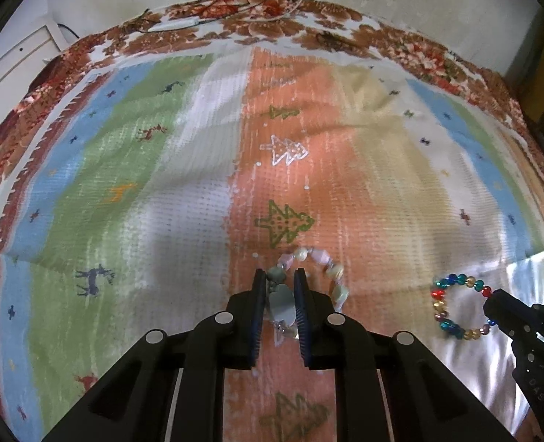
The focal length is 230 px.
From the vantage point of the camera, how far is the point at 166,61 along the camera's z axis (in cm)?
30.1

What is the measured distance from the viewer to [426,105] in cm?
29.3

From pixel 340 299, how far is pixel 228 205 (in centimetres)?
10.2

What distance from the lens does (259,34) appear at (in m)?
0.383

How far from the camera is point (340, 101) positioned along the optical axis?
251mm

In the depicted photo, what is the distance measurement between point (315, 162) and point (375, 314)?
0.132 m

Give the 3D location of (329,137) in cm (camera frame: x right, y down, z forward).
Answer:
(5.7, -8.4, 21.0)

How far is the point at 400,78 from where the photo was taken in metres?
0.336

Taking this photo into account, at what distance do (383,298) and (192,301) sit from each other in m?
0.126

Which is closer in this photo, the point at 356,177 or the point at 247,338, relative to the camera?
the point at 247,338

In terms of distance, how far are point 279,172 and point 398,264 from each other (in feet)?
0.389

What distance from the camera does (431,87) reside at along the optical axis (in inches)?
13.97

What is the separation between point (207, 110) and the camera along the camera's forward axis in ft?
0.724

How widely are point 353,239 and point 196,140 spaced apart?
0.164 m

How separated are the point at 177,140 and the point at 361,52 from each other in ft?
1.517

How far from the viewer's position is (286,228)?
0.158 m

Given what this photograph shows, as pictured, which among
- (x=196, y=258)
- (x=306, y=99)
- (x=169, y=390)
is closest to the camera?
(x=169, y=390)

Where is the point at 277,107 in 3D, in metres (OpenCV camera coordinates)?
(0.005, -0.127, 0.229)

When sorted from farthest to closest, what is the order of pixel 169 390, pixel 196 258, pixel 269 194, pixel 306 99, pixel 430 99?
pixel 430 99, pixel 306 99, pixel 269 194, pixel 196 258, pixel 169 390

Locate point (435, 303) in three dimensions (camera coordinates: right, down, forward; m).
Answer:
(0.125, 0.064, 0.132)

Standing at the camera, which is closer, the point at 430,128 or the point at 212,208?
the point at 212,208

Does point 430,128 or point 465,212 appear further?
point 430,128

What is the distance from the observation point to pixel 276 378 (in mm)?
109
